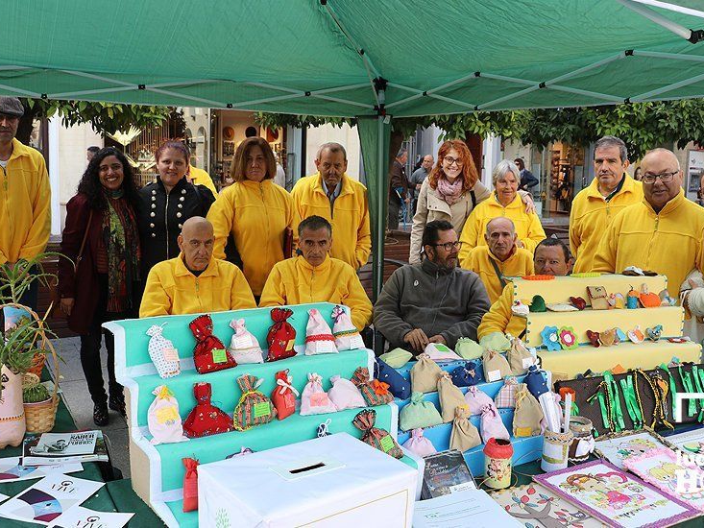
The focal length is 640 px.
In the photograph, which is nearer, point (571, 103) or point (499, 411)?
point (499, 411)

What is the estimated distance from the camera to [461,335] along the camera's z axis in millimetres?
3495

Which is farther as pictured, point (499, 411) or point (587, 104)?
point (587, 104)

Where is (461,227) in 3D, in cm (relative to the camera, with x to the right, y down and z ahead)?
(84, -28, 488)

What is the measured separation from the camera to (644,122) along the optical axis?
10267 mm

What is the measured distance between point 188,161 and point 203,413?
273 cm

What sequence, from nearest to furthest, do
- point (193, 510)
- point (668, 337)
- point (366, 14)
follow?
point (193, 510), point (668, 337), point (366, 14)

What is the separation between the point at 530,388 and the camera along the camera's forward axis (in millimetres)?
2420

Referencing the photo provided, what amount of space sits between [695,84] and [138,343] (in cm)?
326

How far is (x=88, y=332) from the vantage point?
12.7ft

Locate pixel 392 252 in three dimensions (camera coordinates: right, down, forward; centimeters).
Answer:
(52, -14, 820)

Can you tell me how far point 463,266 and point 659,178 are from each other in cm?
135

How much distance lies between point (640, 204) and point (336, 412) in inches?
97.8

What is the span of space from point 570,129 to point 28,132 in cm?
847

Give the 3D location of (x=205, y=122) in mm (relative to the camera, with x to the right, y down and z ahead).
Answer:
(-2985, -2880, 13112)

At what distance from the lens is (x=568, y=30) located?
3.15m

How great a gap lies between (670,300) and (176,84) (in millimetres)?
3243

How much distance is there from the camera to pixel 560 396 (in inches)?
93.7

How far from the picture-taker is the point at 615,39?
10.6 ft

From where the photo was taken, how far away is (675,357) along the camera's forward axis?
282 cm

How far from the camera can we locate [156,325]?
6.80 feet

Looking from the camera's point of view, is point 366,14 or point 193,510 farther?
point 366,14

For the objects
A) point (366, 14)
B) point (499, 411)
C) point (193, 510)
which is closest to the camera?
point (193, 510)
